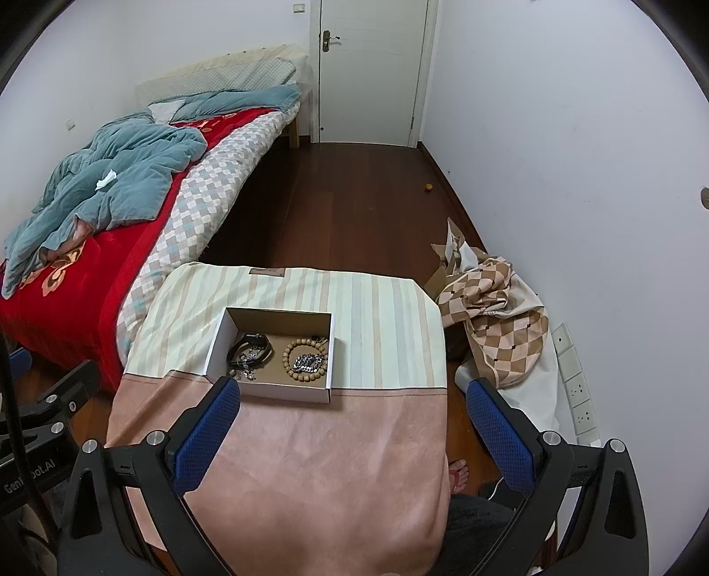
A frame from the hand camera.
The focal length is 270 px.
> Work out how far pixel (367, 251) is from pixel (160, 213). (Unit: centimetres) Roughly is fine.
90
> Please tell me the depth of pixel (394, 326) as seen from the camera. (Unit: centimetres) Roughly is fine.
48
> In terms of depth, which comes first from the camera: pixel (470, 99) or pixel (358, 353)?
pixel (358, 353)
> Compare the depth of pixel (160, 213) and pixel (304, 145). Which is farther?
pixel (304, 145)
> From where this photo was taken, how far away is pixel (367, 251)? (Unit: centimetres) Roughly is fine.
126
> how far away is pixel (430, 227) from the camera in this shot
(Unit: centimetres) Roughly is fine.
140
